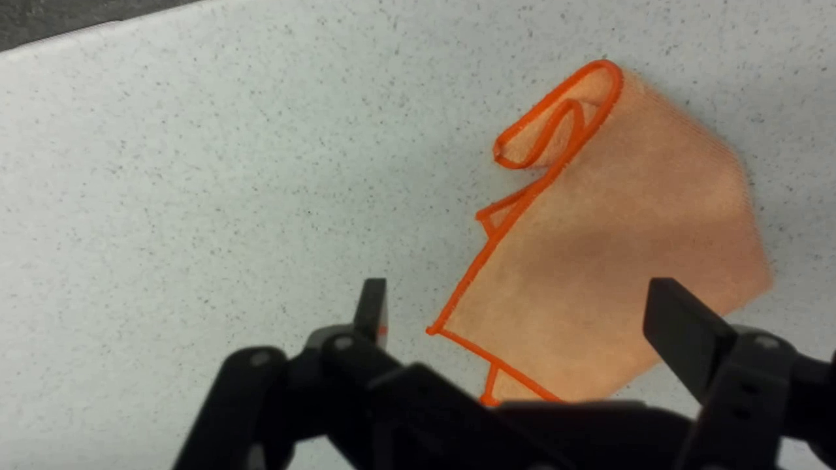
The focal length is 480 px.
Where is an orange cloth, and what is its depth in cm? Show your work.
Pixel: (643, 216)
Edge pixels: (462, 345), (720, 142)
Size in the image = sqrt((720 - 462)^2 + (345 - 142)^2) = 328 px
Physical size: about 18.6 cm
Distance = focal length * physical size / size in the image = 480 * 18.6 / 328 = 27.2 cm
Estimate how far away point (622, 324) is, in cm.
30.0
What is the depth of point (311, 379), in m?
0.11
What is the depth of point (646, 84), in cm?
24.9
